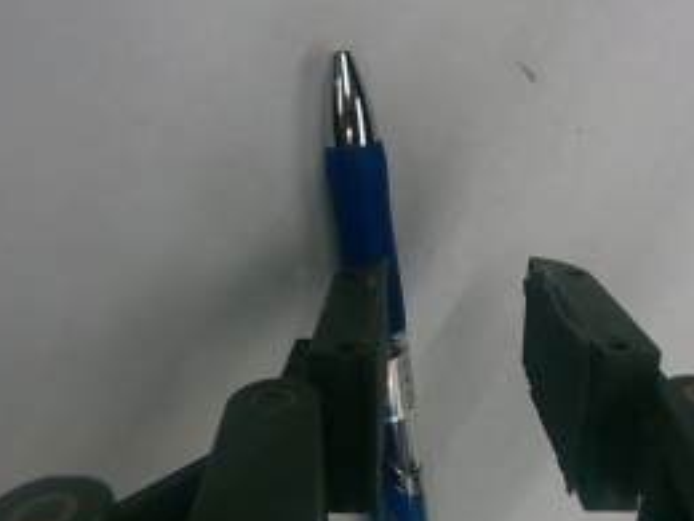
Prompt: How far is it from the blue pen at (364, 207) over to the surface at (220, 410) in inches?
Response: 2.2

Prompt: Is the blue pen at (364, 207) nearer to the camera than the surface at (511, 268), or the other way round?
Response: blue pen at (364, 207)

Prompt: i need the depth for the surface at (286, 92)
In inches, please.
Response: 4.5

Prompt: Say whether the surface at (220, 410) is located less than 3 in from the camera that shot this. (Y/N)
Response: N

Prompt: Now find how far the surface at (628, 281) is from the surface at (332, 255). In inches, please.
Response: 3.2

